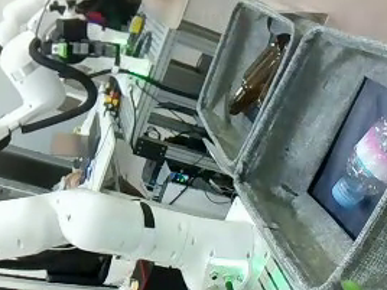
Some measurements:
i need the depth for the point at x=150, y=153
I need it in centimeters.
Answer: 246.1
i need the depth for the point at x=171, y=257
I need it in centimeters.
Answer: 100.4
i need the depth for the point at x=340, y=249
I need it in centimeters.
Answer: 53.9
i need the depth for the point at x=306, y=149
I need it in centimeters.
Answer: 66.5
